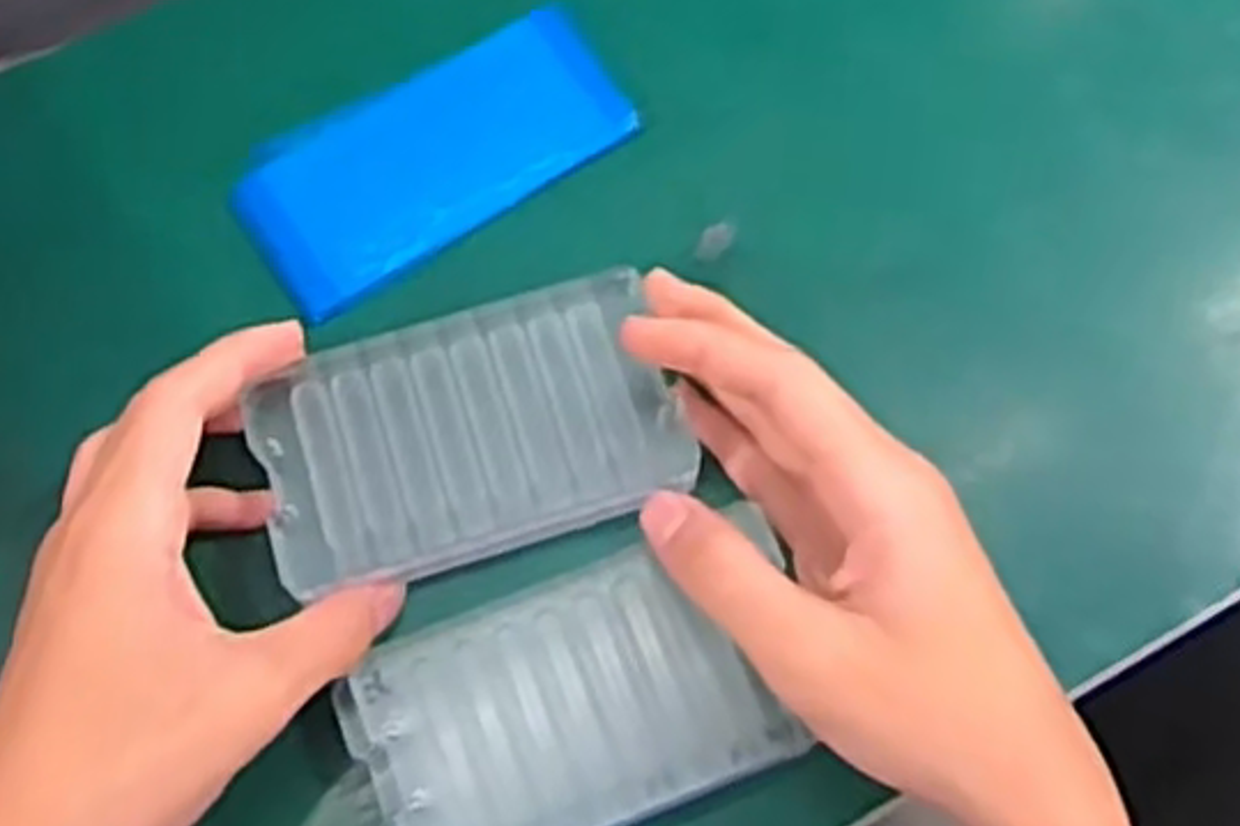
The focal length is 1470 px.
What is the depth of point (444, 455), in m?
0.42
